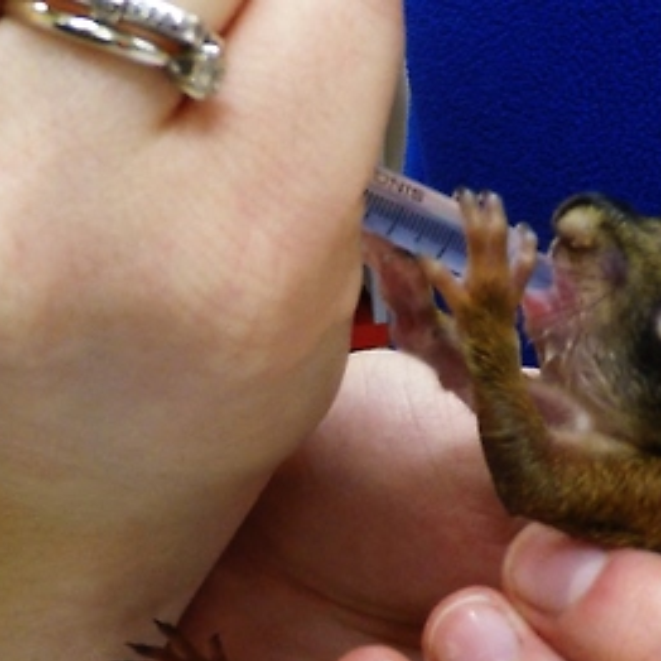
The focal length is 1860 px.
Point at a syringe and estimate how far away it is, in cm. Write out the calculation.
Position in the image: (430, 223)
Opposite edges: (364, 193), (551, 283)
Size in pixels = √((551 - 364)² + (283 - 193)²) = 208 px
Physical size ≈ 2.2 cm
Depth = focal length × physical size / size in pixels = 1860 × 2.2 / 208 = 19.7 cm
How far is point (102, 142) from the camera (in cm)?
16.1
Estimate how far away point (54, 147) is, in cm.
16.0
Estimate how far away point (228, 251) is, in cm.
16.7
